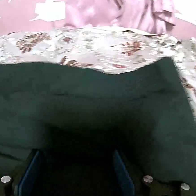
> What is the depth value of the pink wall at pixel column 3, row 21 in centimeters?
Approx. 76.2 centimeters
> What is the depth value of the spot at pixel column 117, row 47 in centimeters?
Approx. 55.1 centimeters
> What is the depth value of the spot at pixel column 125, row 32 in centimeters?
Approx. 72.3 centimeters
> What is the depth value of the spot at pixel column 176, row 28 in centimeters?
Approx. 73.8 centimeters
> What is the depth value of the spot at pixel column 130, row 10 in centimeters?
Approx. 68.1 centimeters
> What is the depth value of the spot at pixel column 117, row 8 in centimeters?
Approx. 70.2 centimeters
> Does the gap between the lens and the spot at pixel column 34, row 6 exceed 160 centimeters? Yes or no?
No
